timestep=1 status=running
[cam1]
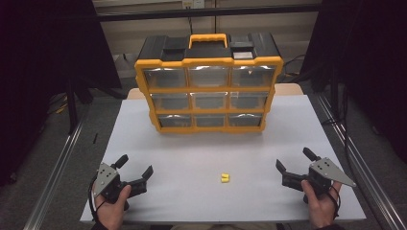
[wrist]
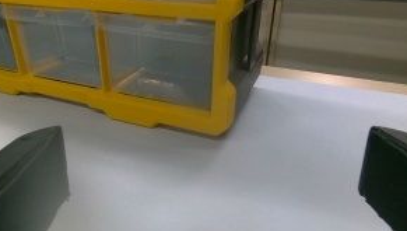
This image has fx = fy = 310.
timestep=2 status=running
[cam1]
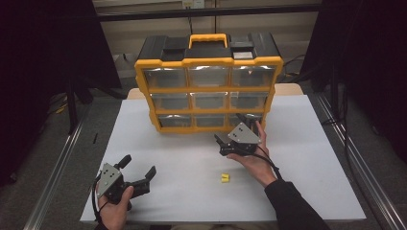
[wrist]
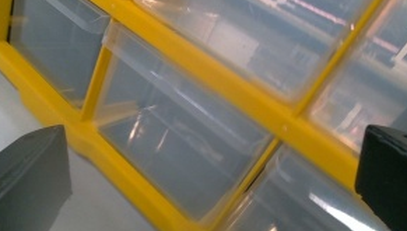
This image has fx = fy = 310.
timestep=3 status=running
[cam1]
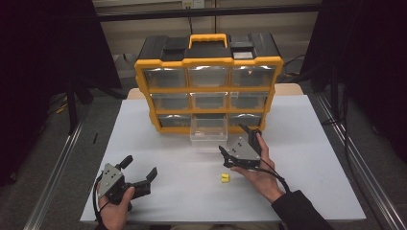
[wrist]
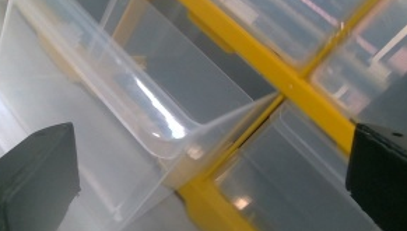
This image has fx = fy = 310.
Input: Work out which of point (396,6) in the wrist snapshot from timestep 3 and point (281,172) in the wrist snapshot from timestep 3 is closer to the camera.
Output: Point (396,6) in the wrist snapshot from timestep 3 is the nearer one.
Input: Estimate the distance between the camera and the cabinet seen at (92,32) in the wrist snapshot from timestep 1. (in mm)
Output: The depth is 288 mm.
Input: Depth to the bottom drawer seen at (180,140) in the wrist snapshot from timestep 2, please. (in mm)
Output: Around 183 mm.
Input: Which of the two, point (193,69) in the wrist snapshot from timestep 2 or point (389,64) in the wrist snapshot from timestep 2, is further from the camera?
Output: Point (193,69) in the wrist snapshot from timestep 2 is farther.
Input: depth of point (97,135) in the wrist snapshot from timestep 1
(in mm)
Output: It's 284 mm away.
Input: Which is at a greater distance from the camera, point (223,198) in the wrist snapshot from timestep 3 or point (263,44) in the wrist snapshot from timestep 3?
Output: The more distant is point (223,198) in the wrist snapshot from timestep 3.
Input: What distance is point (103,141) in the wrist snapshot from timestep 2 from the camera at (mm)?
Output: Maybe 213 mm.
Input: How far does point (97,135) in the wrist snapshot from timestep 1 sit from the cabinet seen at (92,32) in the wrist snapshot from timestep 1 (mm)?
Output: My estimate is 99 mm.
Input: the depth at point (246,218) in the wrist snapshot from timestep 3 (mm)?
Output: Its depth is about 209 mm.
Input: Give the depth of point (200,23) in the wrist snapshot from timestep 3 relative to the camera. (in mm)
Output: Its depth is about 192 mm.
